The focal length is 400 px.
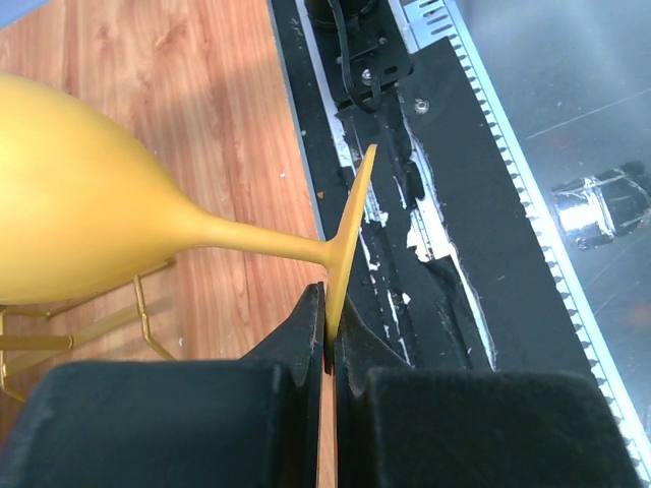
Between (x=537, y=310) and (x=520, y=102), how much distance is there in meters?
0.151

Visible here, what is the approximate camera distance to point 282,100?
357 millimetres

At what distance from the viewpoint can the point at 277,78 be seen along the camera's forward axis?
364 millimetres

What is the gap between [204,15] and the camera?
414 millimetres

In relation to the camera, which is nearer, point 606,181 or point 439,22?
point 606,181

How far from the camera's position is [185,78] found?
0.401m

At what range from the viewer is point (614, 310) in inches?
9.41

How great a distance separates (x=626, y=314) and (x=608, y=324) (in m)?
0.012

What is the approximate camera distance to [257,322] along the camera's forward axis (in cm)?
31.2

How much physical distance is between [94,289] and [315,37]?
0.318 meters

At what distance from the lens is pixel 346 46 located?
32.1cm

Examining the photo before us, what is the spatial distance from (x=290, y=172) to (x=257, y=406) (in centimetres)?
31.4

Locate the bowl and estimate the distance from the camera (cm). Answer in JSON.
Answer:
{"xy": [82, 203], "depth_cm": 11.2}

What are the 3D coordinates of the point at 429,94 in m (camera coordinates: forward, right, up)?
(0.309, 0.077, 0.120)

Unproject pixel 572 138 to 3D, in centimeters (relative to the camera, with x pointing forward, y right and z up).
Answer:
(27.0, 16.5, 7.5)

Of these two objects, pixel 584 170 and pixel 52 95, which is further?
pixel 584 170

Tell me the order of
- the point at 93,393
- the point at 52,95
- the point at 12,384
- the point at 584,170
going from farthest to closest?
the point at 12,384
the point at 584,170
the point at 52,95
the point at 93,393

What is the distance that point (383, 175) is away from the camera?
1.014ft
